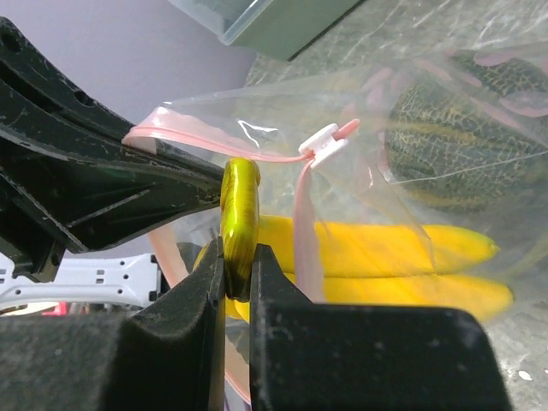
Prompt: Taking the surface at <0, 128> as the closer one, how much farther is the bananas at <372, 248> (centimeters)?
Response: 6.6 cm

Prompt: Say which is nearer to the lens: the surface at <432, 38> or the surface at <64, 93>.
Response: The surface at <64, 93>

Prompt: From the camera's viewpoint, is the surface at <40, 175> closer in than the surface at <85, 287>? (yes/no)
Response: Yes

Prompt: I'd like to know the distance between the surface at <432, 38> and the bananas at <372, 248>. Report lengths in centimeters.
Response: 31.6 cm

